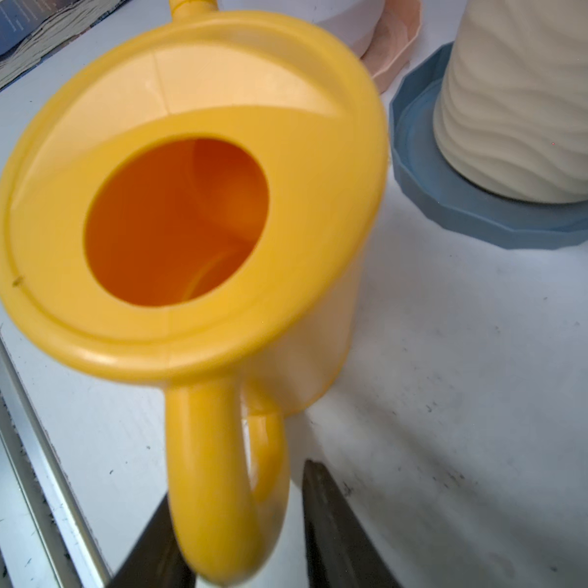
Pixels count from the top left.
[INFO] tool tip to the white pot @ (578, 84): 166 millimetres
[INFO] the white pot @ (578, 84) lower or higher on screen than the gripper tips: higher
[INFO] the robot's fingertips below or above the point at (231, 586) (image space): above
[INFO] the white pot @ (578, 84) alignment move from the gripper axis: right by 115 millimetres; up by 97 millimetres
